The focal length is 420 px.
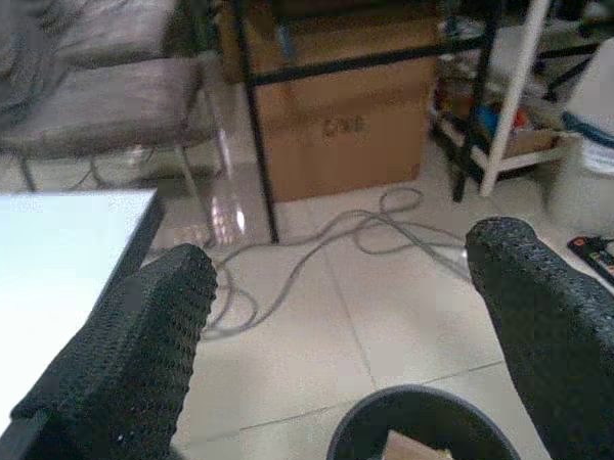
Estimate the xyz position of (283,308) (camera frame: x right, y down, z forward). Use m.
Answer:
(-0.056, 0.192, 1.017)

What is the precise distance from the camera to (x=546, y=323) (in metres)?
0.07

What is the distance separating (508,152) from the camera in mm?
1225

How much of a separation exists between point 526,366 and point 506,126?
1181mm

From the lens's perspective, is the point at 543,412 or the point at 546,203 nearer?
the point at 543,412

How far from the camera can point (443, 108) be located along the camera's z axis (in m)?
1.43

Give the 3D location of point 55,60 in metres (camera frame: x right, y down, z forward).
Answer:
(-0.685, -0.462, 1.125)

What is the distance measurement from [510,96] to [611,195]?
0.35 metres

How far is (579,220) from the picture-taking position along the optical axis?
1.09m

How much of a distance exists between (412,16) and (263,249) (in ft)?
2.30

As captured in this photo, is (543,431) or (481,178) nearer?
(543,431)

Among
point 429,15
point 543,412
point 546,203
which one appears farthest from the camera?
point 546,203

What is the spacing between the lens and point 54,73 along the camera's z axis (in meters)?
1.11

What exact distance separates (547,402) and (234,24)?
2.933 feet

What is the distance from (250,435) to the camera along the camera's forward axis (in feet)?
2.67

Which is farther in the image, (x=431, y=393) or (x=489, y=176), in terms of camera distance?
(x=489, y=176)

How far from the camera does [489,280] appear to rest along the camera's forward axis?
3.57 inches

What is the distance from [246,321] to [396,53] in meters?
0.72

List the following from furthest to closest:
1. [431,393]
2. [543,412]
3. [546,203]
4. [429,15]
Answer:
[546,203] → [429,15] → [431,393] → [543,412]

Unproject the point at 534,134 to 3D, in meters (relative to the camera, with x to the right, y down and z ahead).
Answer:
(0.671, -0.282, 1.214)

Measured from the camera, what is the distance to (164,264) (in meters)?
0.08

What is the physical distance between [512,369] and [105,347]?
0.07 metres

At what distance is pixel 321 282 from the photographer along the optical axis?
3.505ft
